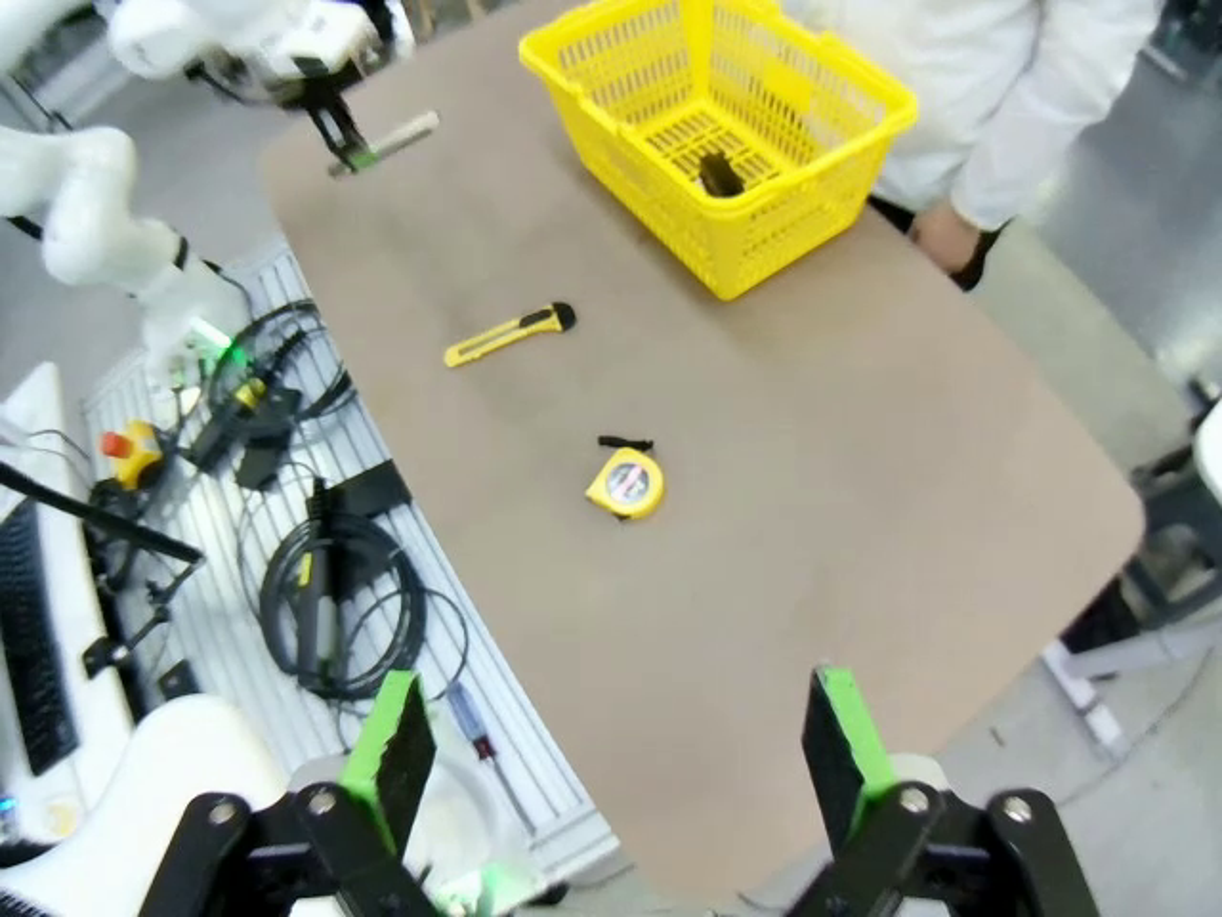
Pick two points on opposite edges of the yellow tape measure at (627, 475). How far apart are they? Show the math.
Actual size ≈ 7.1 cm
Edges: (621, 518), (632, 443)
Size in the image = √((632 − 621)² + (518 − 443)²) = 76 px
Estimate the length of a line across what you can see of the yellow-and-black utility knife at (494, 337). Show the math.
Actual size ≈ 14.1 cm
Edges: (446, 354), (573, 312)
Size in the image = √((573 − 446)² + (354 − 312)²) = 134 px
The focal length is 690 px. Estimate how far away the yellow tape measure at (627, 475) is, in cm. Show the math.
Depth = focal length × actual size / size in the image = 690 × 7.1 / 76 = 64.5 cm
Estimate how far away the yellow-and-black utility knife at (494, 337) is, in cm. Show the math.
Depth = focal length × actual size / size in the image = 690 × 14.1 / 134 = 72.6 cm
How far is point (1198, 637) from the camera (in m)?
0.79
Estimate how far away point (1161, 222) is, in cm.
169.8
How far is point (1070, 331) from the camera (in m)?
1.62
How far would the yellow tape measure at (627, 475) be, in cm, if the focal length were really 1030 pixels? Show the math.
Depth = focal length × actual size / size in the image = 1030 × 7.1 / 76 = 96.2 cm
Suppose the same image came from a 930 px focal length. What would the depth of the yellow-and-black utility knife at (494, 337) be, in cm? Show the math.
Depth = focal length × actual size / size in the image = 930 × 14.1 / 134 = 97.9 cm
